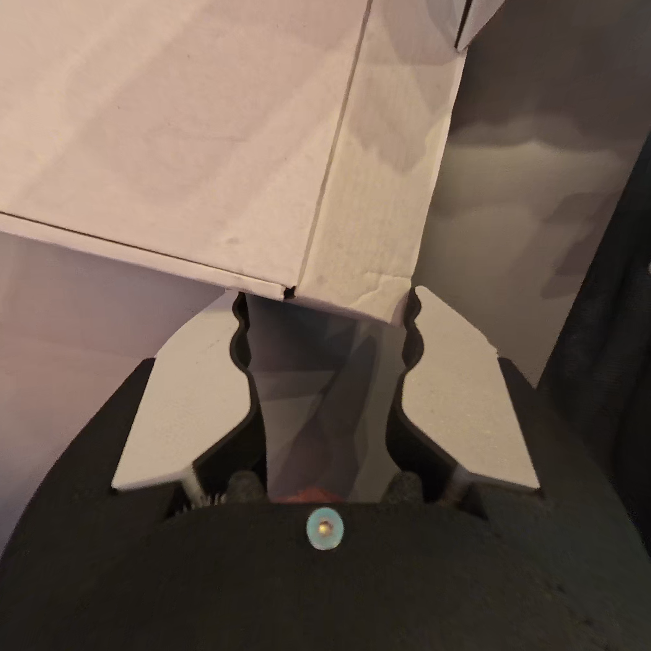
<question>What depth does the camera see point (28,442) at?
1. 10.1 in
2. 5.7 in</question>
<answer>2. 5.7 in</answer>
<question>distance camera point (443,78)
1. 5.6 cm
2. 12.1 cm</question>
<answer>2. 12.1 cm</answer>
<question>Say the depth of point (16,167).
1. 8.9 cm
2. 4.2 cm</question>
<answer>1. 8.9 cm</answer>
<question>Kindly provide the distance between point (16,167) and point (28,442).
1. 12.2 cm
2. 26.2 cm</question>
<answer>1. 12.2 cm</answer>
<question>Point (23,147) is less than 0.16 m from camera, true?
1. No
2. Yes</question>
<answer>2. Yes</answer>
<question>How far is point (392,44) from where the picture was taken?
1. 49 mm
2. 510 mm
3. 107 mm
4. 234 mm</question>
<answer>3. 107 mm</answer>
